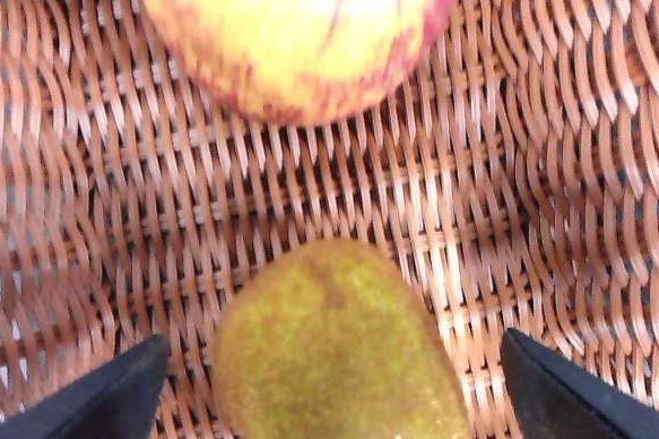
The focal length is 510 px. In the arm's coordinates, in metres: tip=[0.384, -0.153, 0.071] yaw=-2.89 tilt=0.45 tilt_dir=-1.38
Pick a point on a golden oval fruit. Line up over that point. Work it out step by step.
Golden oval fruit: pixel (339, 370)
Where the gripper would land: (340, 345)
Error right in the picture: about 0.000 m
Error up in the picture: about -0.003 m
Picture right, in the arm's axes = (cos(yaw), sin(yaw)) = (cos(-2.89), sin(-2.89)) = (-0.969, -0.249)
Picture up, in the arm's axes = (-sin(yaw), cos(yaw)) = (0.249, -0.969)
Move = error right * picture right + error up * picture up = 0.000 * (-0.969, -0.249) + (-0.003) * (0.249, -0.969) = (-0.001, 0.003) m
New position = tip + move = (0.384, -0.153) + (-0.001, 0.003) = (0.383, -0.150) m
Distance to move = sqrt((-0.001)^2 + 0.003^2) = 0.003 m
Lined up before moving (within 0.02 m)? 0.003 < 0.02, so yes
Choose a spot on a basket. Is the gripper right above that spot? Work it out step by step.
Basket: pixel (554, 177)
Where the gripper would land: (340, 345)
Error right in the picture: about 0.062 m
Error up in the picture: about 0.044 m
Picture right, in the arm's axes = (cos(yaw), sin(yaw)) = (cos(-2.89), sin(-2.89)) = (-0.969, -0.249)
Picture up, in the arm's axes = (-sin(yaw), cos(yaw)) = (0.249, -0.969)
Move = error right * picture right + error up * picture up = 0.062 * (-0.969, -0.249) + 0.044 * (0.249, -0.969) = (-0.049, -0.058) m
New position = tip + move = (0.384, -0.153) + (-0.049, -0.058) = (0.335, -0.211) m
Distance to move = sqrt((-0.049)^2 + (-0.058)^2) = 0.076 m
Lined up (within 0.02 m)? 0.076 >= 0.02, so no
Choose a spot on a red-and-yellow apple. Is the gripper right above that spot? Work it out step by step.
Red-and-yellow apple: pixel (300, 18)
Where the gripper would land: (340, 345)
Error right in the picture: about -0.007 m
Error up in the picture: about 0.064 m
Picture right, in the arm's axes = (cos(yaw), sin(yaw)) = (cos(-2.89), sin(-2.89)) = (-0.969, -0.249)
Picture up, in the arm's axes = (-sin(yaw), cos(yaw)) = (0.249, -0.969)
Move = error right * picture right + error up * picture up = -0.007 * (-0.969, -0.249) + 0.064 * (0.249, -0.969) = (0.023, -0.060) m
New position = tip + move = (0.384, -0.153) + (0.023, -0.060) = (0.407, -0.213) m
Distance to move = sqrt(0.023^2 + (-0.060)^2) = 0.064 m
Lined up (within 0.02 m)? 0.064 >= 0.02, so no
